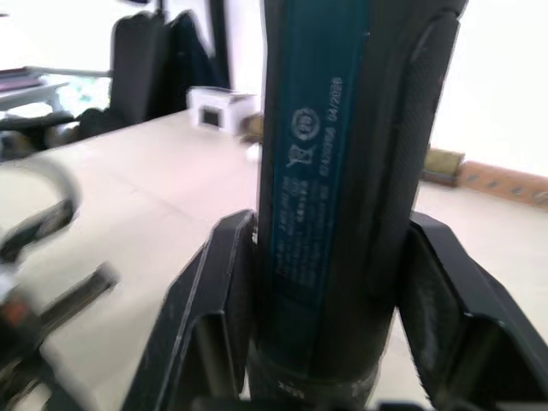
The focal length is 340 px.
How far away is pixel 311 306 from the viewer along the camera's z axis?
0.235 feet

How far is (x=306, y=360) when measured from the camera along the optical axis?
7.8cm

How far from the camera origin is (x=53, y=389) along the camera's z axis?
13.5 cm

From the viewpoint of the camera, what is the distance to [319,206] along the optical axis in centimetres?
6.4

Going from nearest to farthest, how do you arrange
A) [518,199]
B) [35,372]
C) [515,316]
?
[515,316] → [35,372] → [518,199]

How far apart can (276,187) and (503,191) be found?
54.5 centimetres

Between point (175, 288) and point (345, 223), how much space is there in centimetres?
3.5

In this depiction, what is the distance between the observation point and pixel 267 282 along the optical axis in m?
0.08

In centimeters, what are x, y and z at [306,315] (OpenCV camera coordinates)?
(0.8, 2.5, 7.3)

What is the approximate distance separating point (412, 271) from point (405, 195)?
19 mm

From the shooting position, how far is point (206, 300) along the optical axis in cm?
6.1

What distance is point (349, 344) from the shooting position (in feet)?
0.25

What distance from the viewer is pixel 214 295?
6.2 cm

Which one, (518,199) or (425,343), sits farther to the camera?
(518,199)

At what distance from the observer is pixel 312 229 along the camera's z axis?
66 mm

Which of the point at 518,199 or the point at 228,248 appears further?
the point at 518,199

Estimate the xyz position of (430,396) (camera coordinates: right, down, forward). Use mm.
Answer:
(32, 38, 65)

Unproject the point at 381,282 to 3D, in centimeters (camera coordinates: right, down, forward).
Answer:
(2.4, 1.8, 7.2)

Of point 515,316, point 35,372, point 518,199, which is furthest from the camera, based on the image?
point 518,199

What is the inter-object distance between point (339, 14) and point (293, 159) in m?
0.03

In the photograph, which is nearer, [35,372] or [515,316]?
[515,316]

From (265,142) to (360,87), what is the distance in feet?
0.07
